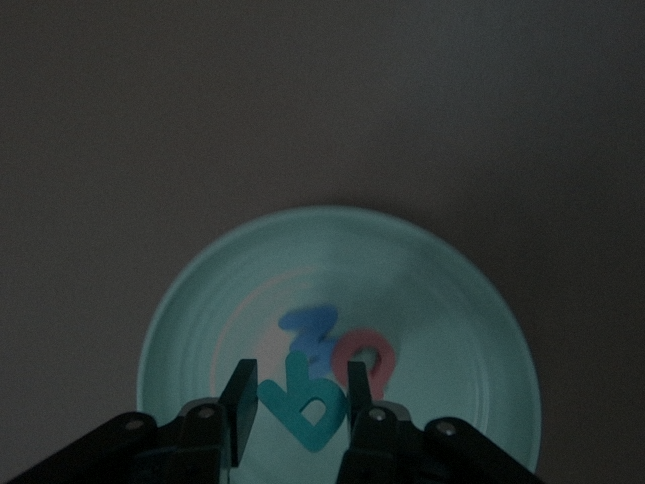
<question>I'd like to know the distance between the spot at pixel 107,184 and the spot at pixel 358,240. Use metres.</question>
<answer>0.154 metres.</answer>
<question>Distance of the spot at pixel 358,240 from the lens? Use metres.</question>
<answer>0.200 metres.</answer>
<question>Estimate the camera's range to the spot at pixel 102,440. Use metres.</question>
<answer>0.101 metres.</answer>
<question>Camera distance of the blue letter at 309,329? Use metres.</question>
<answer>0.207 metres.</answer>
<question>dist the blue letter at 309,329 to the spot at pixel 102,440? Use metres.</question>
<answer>0.118 metres.</answer>
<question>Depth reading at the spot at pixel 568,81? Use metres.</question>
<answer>0.200 metres.</answer>
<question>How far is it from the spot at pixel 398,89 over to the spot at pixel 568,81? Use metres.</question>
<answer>0.087 metres.</answer>
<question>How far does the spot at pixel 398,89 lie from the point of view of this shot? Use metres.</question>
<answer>0.211 metres.</answer>
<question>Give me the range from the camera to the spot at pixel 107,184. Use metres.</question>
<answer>0.232 metres.</answer>
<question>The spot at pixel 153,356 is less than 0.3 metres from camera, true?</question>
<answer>Yes.</answer>
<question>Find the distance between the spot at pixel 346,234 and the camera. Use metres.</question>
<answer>0.199 metres.</answer>
